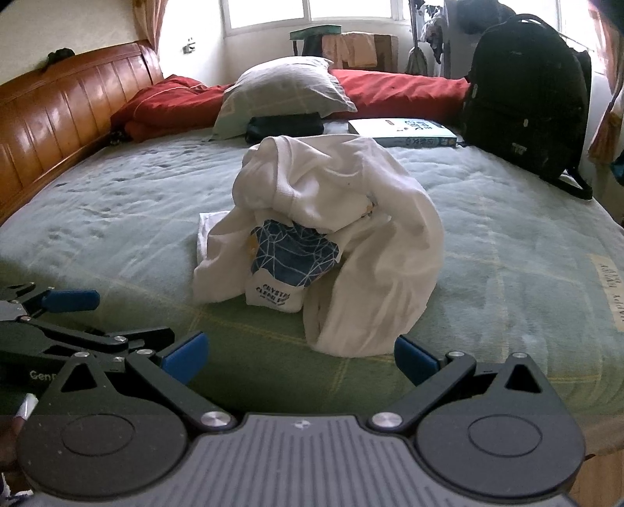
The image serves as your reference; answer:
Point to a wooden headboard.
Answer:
[58, 116]

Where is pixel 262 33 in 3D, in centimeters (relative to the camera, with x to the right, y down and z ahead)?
(-35.8, -213.6, 199.7)

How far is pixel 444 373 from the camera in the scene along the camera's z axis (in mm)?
75

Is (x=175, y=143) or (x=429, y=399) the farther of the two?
(x=175, y=143)

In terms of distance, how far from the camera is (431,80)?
0.859 m

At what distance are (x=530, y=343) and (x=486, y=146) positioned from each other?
0.614 m

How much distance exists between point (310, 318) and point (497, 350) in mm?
189

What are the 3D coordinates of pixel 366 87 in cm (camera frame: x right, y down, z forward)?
(23.4, -64.9, 88.5)

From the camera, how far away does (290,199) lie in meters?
0.244

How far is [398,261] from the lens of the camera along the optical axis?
0.257 meters

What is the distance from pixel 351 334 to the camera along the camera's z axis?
0.244 metres

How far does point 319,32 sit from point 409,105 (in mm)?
1325

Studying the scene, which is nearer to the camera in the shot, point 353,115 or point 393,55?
point 353,115

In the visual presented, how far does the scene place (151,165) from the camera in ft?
2.286

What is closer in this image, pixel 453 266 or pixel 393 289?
pixel 393 289

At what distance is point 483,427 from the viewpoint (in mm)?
47

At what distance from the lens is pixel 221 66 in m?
2.184

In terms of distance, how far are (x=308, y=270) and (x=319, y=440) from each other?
206mm
